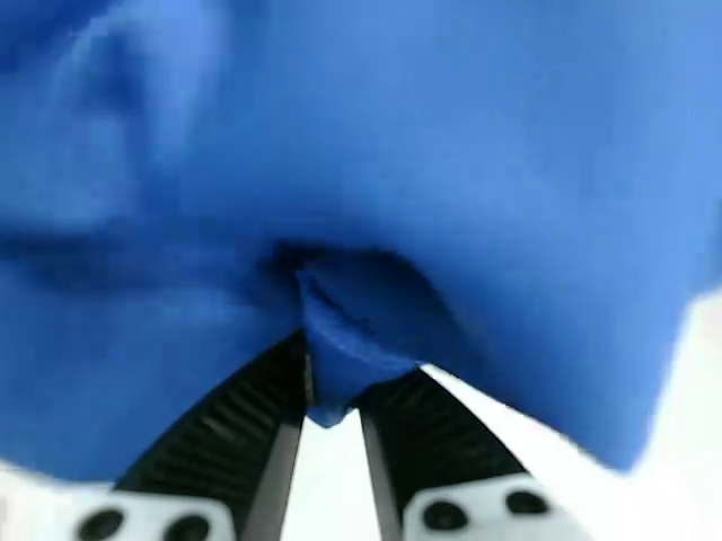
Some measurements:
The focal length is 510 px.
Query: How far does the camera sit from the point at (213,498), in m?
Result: I'd say 0.079 m.
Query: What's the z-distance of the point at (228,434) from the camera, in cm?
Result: It's roughly 9.3 cm from the lens.
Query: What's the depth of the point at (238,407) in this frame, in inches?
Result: 4.0 in, roughly.
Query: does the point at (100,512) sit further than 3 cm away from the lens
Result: yes
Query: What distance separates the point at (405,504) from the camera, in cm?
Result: Approximately 7.9 cm.
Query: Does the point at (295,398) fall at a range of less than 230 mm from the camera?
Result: yes
